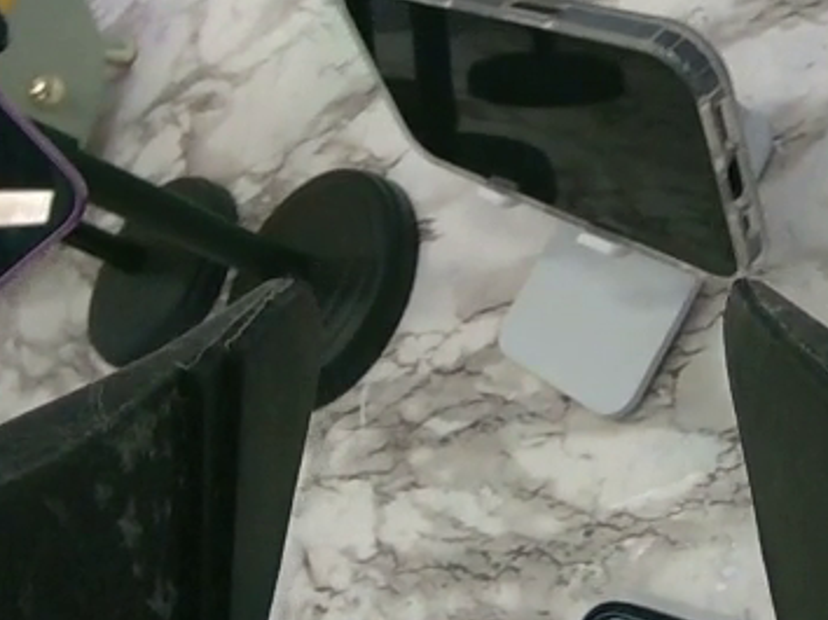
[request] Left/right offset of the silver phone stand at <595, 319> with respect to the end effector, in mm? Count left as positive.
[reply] -21
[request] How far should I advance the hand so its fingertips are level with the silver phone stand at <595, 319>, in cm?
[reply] 8.2
